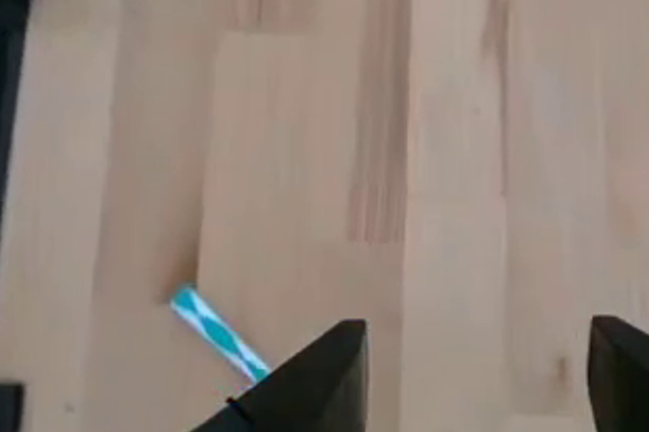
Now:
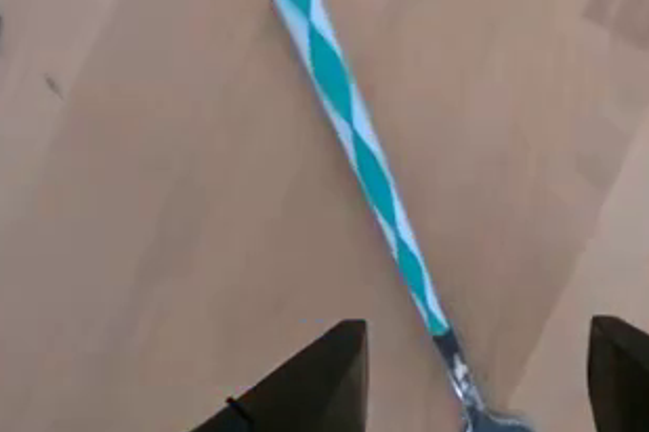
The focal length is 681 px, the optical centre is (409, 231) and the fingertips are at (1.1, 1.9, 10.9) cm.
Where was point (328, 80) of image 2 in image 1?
[221, 340]
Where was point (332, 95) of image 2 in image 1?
[226, 346]
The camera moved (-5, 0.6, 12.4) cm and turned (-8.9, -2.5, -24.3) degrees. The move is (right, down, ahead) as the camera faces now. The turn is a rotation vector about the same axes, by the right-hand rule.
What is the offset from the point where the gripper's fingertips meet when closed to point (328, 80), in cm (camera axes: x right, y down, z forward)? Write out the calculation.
Same point in image 1: (221, 340)
Lens distortion: small
Without the rotation = (221, 340) rotated by (8.9, 2.5, 24.3) degrees = (247, 157)
Shift in x = 247 − 328 = -81 px
Pixels from centre = 247 − 409 = -162 px
Depth = (focal length × move right − pixels from centre × move ahead) ÷ shift = (681 × (-5) − (-162) × 12.4) ÷ (-81) = (-3405 − (-2008.8)) ÷ (-81) = -1396.2 ÷ (-81) = 17.2 cm
Right of the camera = (x − centre x) × depth ÷ focal length = (328 − 409) × 17.2 ÷ 681 = -2.0 cm
Down from the camera = (y − centre y) × depth ÷ focal length = (80 − 231) × 17.2 ÷ 681 = -3.8 cm
Offset = (right, down, depth) − fingertips = (-2.0, -3.8, 17.2) − (1.1, 1.9, 10.9) = (-3.1, -5.7, 6.3) cm
Between the fingers? no
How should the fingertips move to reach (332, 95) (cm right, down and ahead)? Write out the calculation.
Same point in image 1: (226, 346)
Lens distortion: small
Without the rotation = (226, 346) rotated by (8.9, 2.5, 24.3) degrees = (249, 164)
Shift in x = 249 − 332 = -83 px
Pixels from centre = 249 − 409 = -160 px
Depth = (focal length × move right − pixels from centre × move ahead) ÷ shift = (681 × (-5) − (-160) × 12.4) ÷ (-83) = (-3405 − (-1984)) ÷ (-83) = -1421 ÷ (-83) = 17.1 cm
Right of the camera = (x − centre x) × depth ÷ focal length = (332 − 409) × 17.1 ÷ 681 = -1.9 cm
Down from the camera = (y − centre y) × depth ÷ focal length = (95 − 231) × 17.1 ÷ 681 = -3.4 cm
Offset = (right, down, depth) − fingertips = (-1.9, -3.4, 17.1) − (1.1, 1.9, 10.9) = (-3.0, -5.3, 6.2) cm
Between the fingers? no
